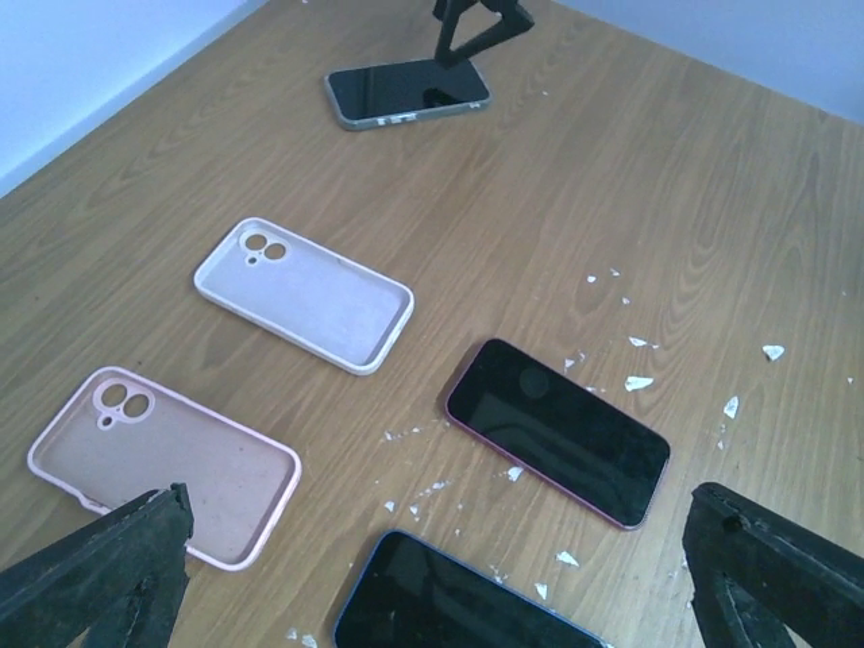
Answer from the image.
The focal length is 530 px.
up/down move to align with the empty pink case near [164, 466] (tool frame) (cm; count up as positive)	-14.2
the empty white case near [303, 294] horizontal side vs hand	left
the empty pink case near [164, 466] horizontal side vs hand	left
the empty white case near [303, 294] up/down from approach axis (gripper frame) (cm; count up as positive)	-7.3
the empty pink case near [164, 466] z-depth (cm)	32.1
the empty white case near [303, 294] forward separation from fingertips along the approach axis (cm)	29.1
